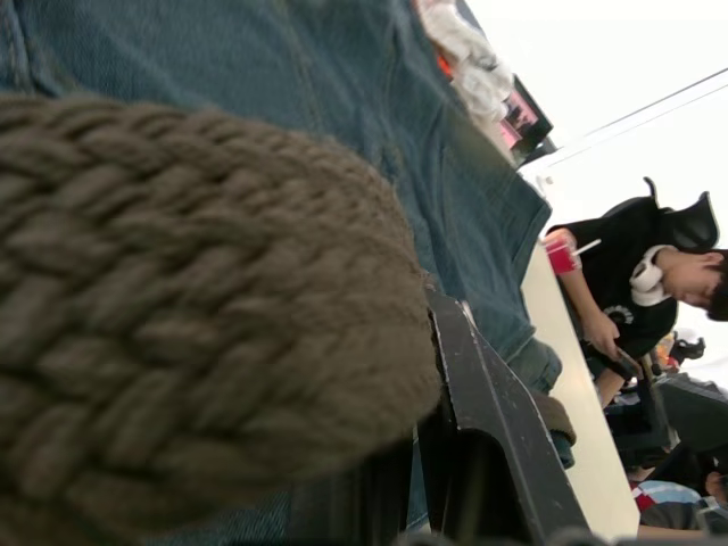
- depth at the spot at pixel (x=410, y=256): 2.6 in
- camera-to-spot at pixel (x=160, y=385) distance: 1.8 in
- farther from lens, the spot at pixel (x=350, y=175) or the spot at pixel (x=411, y=124): the spot at pixel (x=411, y=124)
- the spot at pixel (x=105, y=48) z-depth: 5.6 in
- the spot at pixel (x=428, y=101) depth: 14.7 in
- lens-to-spot at pixel (x=71, y=180) distance: 1.8 in
